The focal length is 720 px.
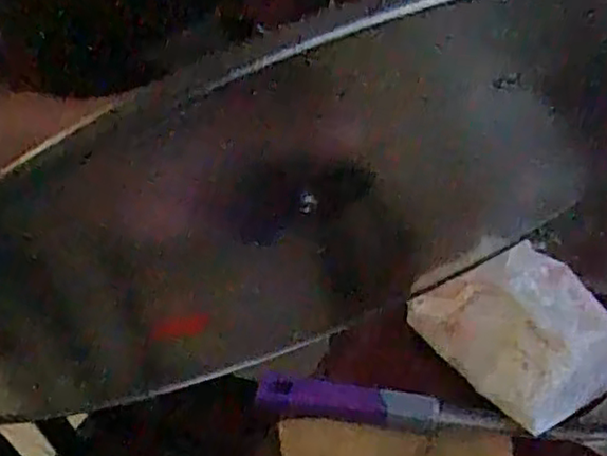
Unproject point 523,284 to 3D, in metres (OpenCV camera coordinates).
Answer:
(0.146, 0.037, 0.476)

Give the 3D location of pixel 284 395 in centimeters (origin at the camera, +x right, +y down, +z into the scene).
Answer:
(-1.2, 11.3, 48.7)

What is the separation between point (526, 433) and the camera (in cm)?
46.6

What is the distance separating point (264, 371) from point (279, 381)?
0.01m

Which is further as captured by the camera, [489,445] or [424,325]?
[424,325]

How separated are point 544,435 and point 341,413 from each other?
132 mm

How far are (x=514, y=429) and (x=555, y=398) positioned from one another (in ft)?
0.11

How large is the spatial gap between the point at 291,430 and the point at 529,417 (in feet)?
0.51

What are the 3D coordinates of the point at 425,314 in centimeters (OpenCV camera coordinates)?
(9.0, 6.4, 52.9)

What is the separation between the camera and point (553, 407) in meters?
0.46

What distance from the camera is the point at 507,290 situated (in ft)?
1.56

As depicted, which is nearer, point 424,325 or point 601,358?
point 601,358

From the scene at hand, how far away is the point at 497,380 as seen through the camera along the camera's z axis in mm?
484

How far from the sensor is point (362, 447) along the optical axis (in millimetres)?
475

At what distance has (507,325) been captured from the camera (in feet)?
1.58

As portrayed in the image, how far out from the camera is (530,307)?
46.8 cm

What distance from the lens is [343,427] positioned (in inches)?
18.92

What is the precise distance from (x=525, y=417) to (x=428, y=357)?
0.10 metres

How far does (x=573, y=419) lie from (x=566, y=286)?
0.09 metres

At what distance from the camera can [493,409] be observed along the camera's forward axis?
1.594 ft
